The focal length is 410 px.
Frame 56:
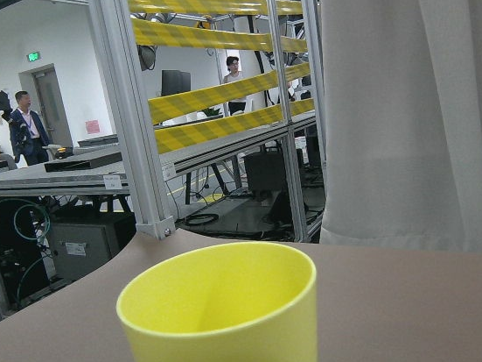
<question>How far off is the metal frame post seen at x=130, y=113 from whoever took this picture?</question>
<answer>The metal frame post seen at x=130, y=113 sits 447 millimeters from the camera.</answer>
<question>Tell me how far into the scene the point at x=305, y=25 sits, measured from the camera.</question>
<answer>In camera coordinates, the point at x=305, y=25 has a depth of 994 millimeters.</answer>
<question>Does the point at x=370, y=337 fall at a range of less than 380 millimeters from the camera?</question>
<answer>Yes.</answer>
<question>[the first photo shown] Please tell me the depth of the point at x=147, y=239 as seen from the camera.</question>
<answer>The distance between the camera and the point at x=147, y=239 comes out to 474 millimeters.</answer>
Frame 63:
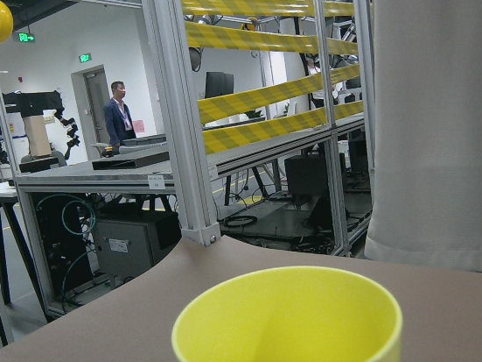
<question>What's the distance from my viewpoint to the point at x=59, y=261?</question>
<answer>From the viewpoint of this photo, the point at x=59, y=261 is 2205 millimeters away.</answer>
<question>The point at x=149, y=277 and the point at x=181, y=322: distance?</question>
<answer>In the real scene, the point at x=149, y=277 and the point at x=181, y=322 are separated by 275 millimeters, point to point.</answer>
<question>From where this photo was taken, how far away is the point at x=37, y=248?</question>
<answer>The point at x=37, y=248 lies at roughly 2086 millimeters from the camera.</answer>
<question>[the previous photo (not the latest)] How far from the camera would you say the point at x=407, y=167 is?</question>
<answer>The depth of the point at x=407, y=167 is 900 millimeters.</answer>
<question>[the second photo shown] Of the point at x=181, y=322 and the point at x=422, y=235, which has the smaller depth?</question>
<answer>Between the point at x=181, y=322 and the point at x=422, y=235, the one closer to the camera is the point at x=181, y=322.</answer>
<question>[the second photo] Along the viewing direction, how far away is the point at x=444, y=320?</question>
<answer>The scene depth at the point at x=444, y=320 is 279 millimeters.</answer>
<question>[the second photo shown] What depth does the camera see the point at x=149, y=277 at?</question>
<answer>Measured from the camera, the point at x=149, y=277 is 426 millimeters away.</answer>
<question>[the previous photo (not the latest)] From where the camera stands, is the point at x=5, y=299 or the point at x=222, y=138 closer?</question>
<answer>Of the point at x=5, y=299 and the point at x=222, y=138, the shallower in depth is the point at x=222, y=138.</answer>
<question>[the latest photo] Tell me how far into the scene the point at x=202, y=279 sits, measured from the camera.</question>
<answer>The point at x=202, y=279 has a depth from the camera of 402 millimeters.</answer>
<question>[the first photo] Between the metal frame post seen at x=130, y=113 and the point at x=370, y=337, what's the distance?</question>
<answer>distance from the metal frame post seen at x=130, y=113 to the point at x=370, y=337 is roughly 327 millimeters</answer>
